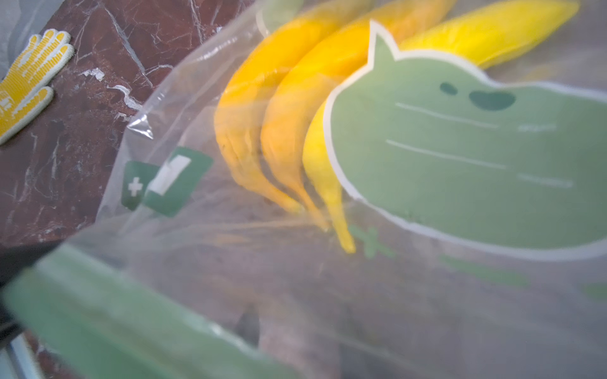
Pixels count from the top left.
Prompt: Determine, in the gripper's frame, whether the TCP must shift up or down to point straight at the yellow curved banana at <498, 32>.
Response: up

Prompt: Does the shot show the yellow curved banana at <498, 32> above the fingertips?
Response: yes

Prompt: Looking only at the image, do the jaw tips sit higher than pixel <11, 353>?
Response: yes

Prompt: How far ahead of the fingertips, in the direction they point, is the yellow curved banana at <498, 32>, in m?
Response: 0.075 m

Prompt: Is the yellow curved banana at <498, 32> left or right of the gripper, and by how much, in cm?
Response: 10.6 cm to the right

